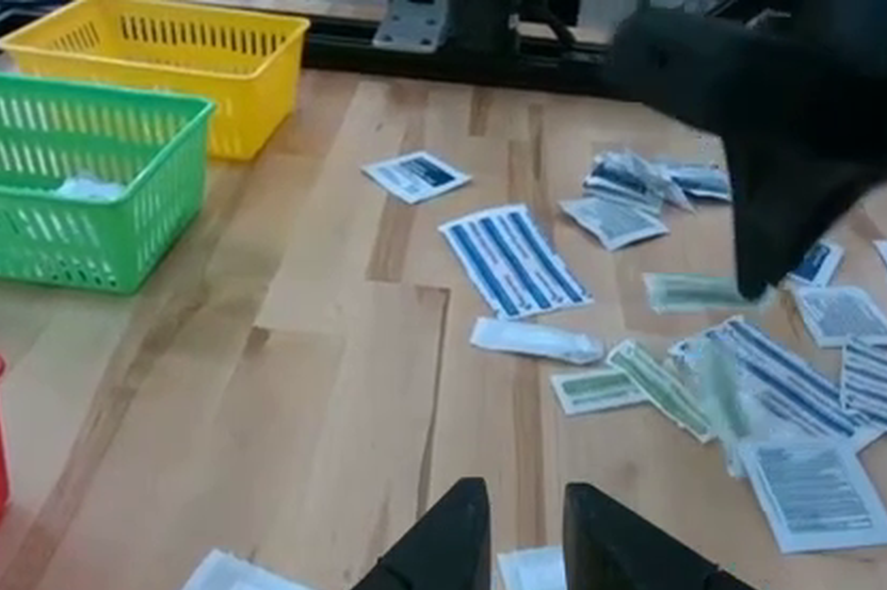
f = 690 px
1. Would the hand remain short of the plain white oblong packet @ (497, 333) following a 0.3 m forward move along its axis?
No
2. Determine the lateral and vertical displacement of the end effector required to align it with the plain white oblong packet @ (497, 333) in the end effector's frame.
Right by 0.003 m, down by 0.031 m
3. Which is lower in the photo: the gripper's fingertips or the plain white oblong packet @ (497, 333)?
The gripper's fingertips
